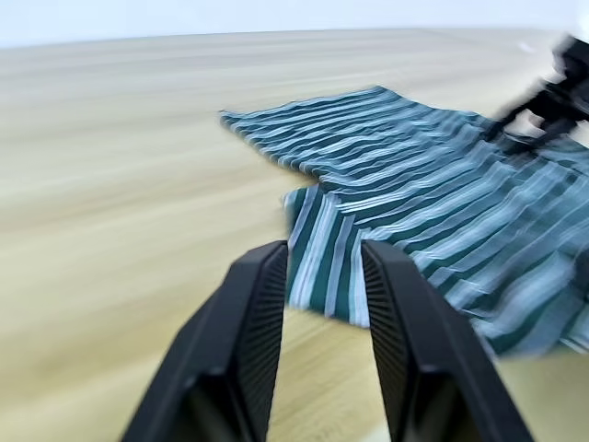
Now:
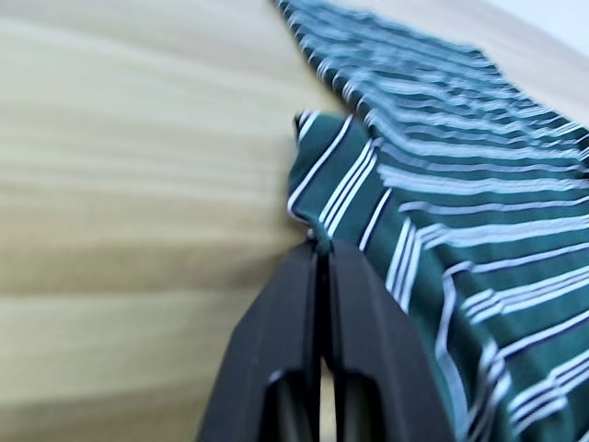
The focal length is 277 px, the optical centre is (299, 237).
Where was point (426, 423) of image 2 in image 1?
on the gripper
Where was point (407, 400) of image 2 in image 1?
on the gripper
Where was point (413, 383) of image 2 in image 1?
on the gripper
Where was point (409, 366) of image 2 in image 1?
on the gripper
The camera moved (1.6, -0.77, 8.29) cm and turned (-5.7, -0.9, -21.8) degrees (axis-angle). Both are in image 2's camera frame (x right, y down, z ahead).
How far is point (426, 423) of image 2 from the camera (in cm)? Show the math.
Match in image 1: it moves with the camera, so can't triangulate
Estimated depth ≈ 4.4 cm
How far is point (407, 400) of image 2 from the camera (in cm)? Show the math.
Match in image 1: it moves with the camera, so can't triangulate
Estimated depth ≈ 4.7 cm
